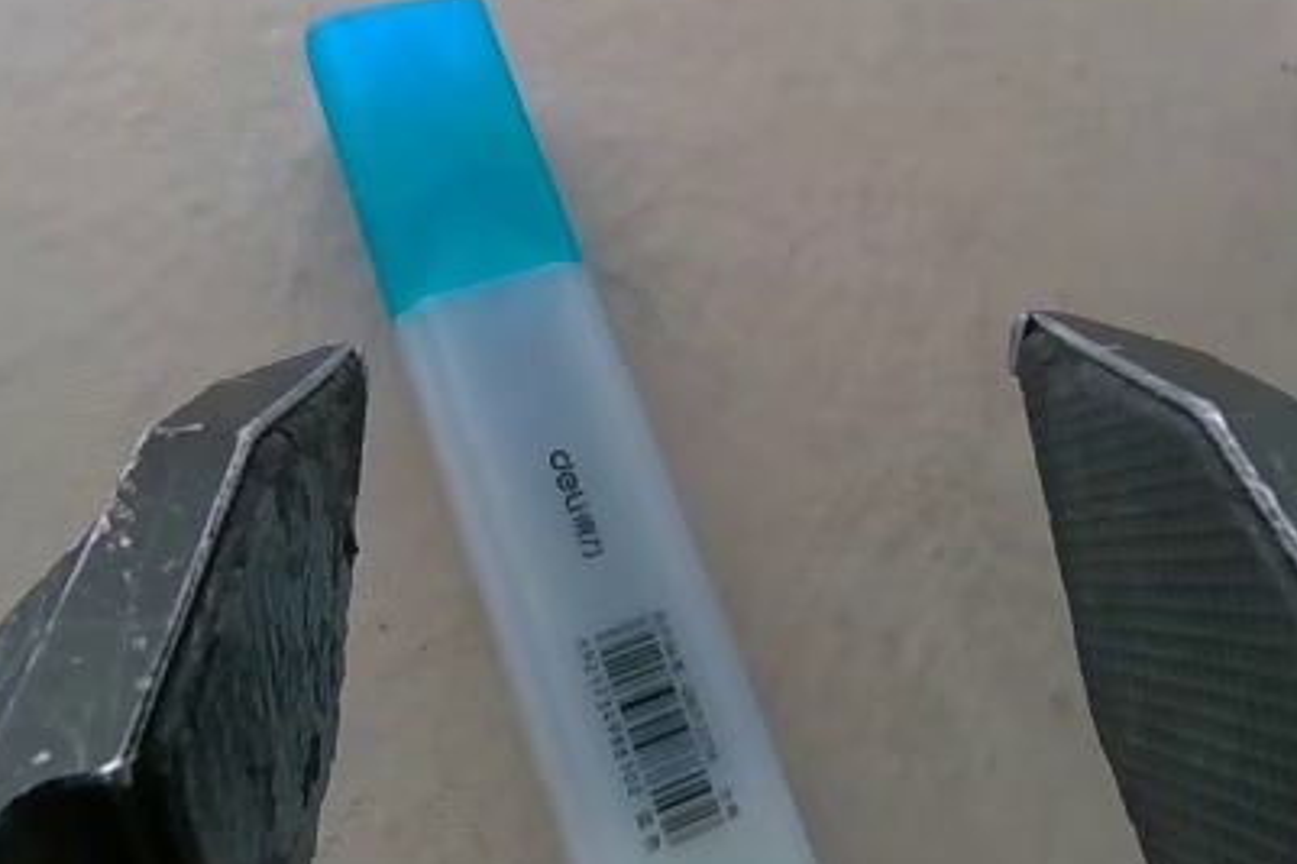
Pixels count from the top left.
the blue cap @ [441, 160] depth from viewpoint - 14 cm.
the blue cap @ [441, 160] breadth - 2 cm.
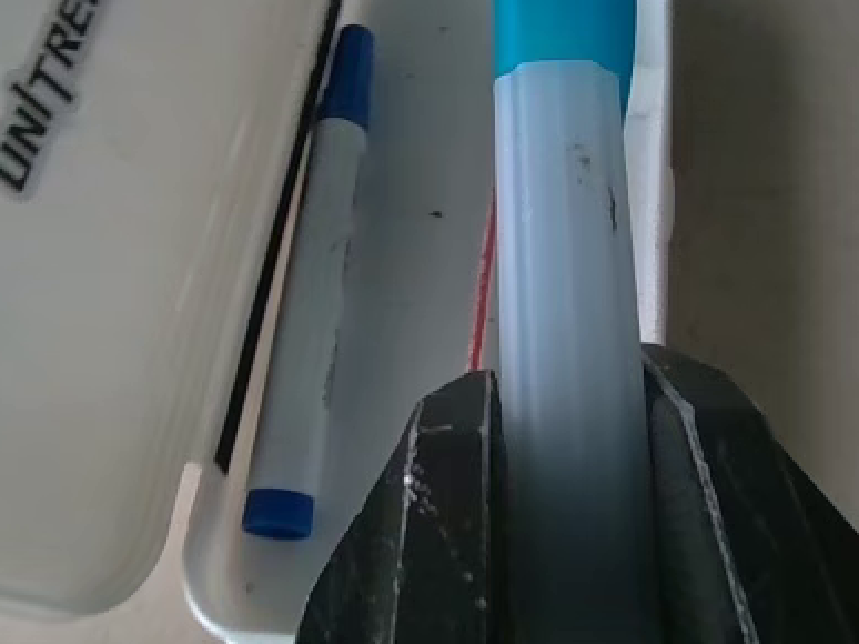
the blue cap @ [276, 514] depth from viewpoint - 16 cm.
